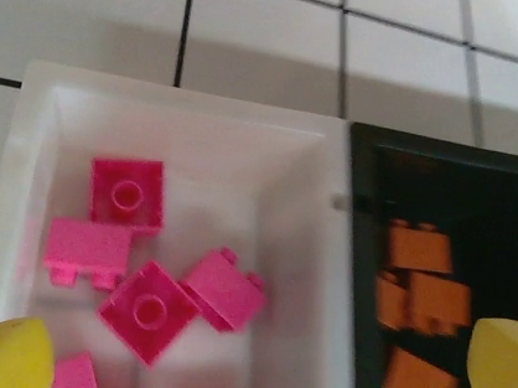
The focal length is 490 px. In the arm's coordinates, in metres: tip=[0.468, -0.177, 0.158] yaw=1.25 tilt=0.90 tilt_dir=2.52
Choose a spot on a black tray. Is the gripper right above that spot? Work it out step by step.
Black tray: pixel (477, 186)
Spot straight below the gripper: (155, 351)
Gap right in the image ≈ 0.138 m
Gap up in the image ≈ 0.073 m
Image right, in the arm's axes = (cos(yaw), sin(yaw)) = (cos(1.25), sin(1.25)) = (0.315, 0.949)
Image up, in the arm's axes = (-sin(yaw), cos(yaw)) = (-0.949, 0.315)
Move = gap right · image right + gap up · image up = 0.138 · (0.315, 0.949) + 0.073 · (-0.949, 0.315) = (-0.026, 0.154) m
Goal = tip + move = (0.468, -0.177) + (-0.026, 0.154) = (0.442, -0.023) m
Length of the move = √((-0.026)² + 0.154²) = 0.156 m
Lined up (within 0.02 m)? 0.156 ≥ 0.02, so no
